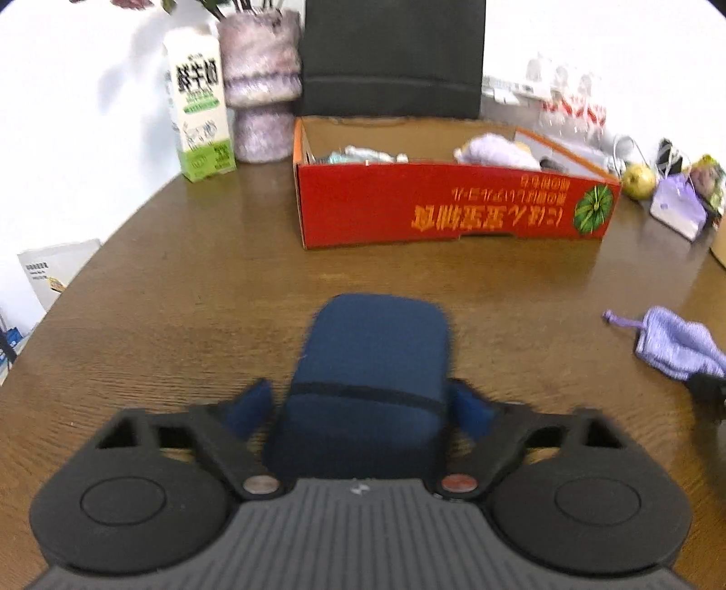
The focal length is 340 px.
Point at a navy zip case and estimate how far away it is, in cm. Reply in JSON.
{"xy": [377, 354], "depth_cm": 14.5}
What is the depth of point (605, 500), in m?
0.044
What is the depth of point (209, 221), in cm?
31.6
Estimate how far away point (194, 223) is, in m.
0.313
